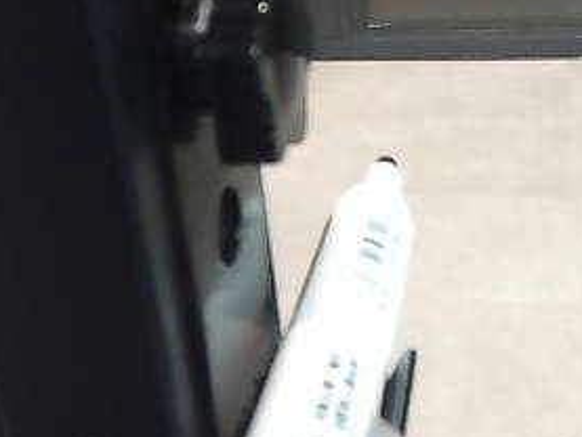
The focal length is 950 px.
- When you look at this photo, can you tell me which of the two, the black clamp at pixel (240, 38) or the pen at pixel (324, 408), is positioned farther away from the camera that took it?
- Looks like the pen.
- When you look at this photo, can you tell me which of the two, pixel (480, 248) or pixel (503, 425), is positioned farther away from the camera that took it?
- Looks like pixel (480, 248).
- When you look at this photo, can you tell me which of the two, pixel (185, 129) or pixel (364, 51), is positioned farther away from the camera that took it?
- Looks like pixel (364, 51).
